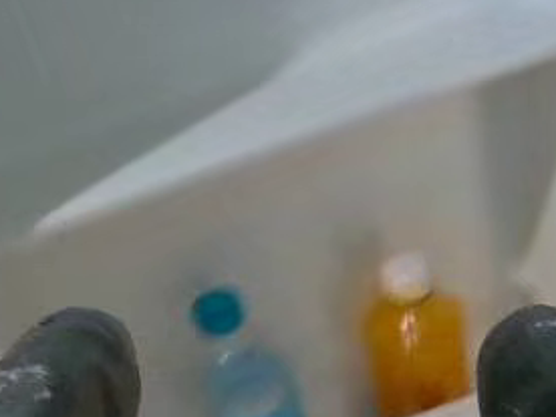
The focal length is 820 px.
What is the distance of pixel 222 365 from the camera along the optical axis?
0.49m

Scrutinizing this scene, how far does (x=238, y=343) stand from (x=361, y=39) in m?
0.19

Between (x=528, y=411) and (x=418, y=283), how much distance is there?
16.19 inches

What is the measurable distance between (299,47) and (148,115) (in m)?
0.08

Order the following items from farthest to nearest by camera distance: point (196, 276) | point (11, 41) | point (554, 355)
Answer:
1. point (196, 276)
2. point (11, 41)
3. point (554, 355)

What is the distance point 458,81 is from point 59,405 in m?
0.35

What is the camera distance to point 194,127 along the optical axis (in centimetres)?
40.8

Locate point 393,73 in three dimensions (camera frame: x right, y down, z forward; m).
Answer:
(0.056, -0.065, 0.410)

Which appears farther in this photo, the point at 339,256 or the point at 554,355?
the point at 339,256

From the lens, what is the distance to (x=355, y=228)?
0.51m

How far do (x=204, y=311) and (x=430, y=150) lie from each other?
16.5 centimetres

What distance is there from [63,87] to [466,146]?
0.786ft

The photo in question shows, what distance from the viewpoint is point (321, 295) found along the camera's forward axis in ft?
1.71

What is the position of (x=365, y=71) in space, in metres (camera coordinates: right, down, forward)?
(0.043, -0.067, 0.416)

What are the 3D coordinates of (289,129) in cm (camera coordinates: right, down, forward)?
(0.5, -3.6, 39.2)

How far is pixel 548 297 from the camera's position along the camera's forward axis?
0.55 m

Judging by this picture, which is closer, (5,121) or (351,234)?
(5,121)

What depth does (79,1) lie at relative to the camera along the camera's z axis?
0.39 m

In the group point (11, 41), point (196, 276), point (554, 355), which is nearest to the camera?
point (554, 355)

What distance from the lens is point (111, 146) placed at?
0.40m

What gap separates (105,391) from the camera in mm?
85

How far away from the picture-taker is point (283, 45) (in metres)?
0.42

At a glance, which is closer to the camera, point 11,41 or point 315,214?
point 11,41
